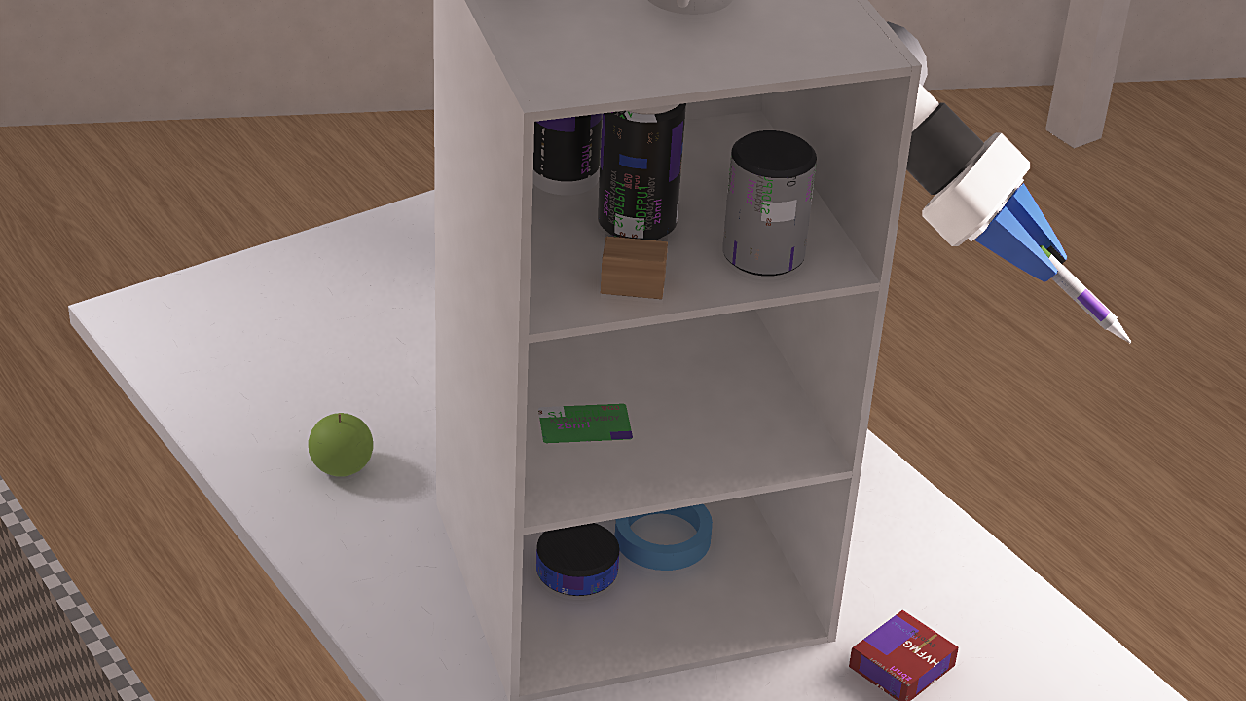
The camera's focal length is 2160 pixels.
1. Quick sanity check: the can at (768, 202) more than 3 metres out from the camera?
No
2. Say which is nearer to the lens: the jar at (641, 171) or the point at (1021, 502). Tell me briefly.
Should be the jar at (641, 171).
3. What's the camera's distance to the marker at (1085, 298)? Tell me briefly.
Around 2.20 metres.
4. Measure the can at (768, 202) to the jar at (641, 171), straight line. Answer in a sentence.
It comes to 0.12 metres.
5. Could you check which is nearer to the camera, the point at (6, 70) or the point at (565, 589)? Answer in a sentence.
Pretty sure it's the point at (565, 589).
6. How far back from the lens is the card at (585, 423)? Tell me briefly.
Roughly 2.08 metres from the viewpoint.
7. How far is the card at (585, 423) located from the marker at (1085, 298)? Tell me briefly.
Roughly 0.54 metres.
8. Distance from the point at (750, 453) to the point at (449, 386)? Tell me briefly.
Roughly 0.32 metres.
